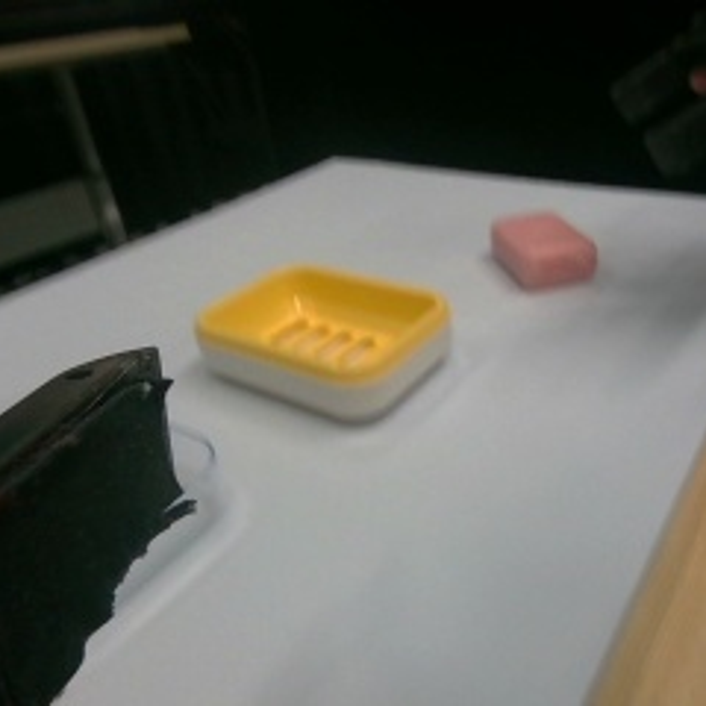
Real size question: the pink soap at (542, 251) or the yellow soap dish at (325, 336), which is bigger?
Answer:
the yellow soap dish
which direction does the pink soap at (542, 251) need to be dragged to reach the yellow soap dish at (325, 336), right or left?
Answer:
left
